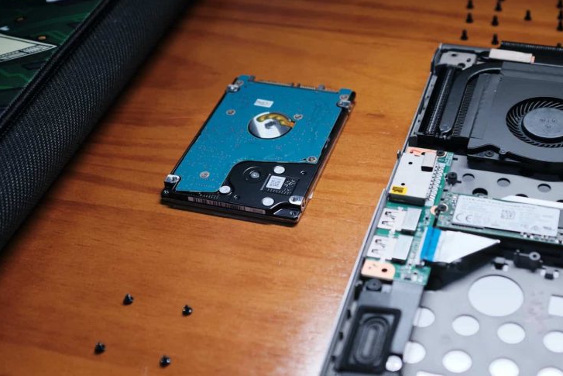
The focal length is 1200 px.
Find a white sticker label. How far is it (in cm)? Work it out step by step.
Pixel: (506, 215)
Edge pixels: (454, 208), (558, 222)
Apparent span = sqrt((558 - 454)**2 + (222 - 208)**2) = 105 px
Physical span ~ 5.4 cm
Depth = focal length * physical span / apparent span = 1200 * 5.4 / 105 = 61.7 cm
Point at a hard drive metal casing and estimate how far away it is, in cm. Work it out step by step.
Pixel: (260, 151)
Edge pixels: (171, 205), (352, 91)
Apparent span = sqrt((352 - 171)**2 + (205 - 91)**2) = 214 px
Physical span ~ 11.9 cm
Depth = focal length * physical span / apparent span = 1200 * 11.9 / 214 = 66.7 cm
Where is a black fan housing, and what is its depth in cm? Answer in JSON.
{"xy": [547, 116], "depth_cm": 65.7}
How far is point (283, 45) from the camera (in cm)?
75.8
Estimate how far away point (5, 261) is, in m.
0.63
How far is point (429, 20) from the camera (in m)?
0.77
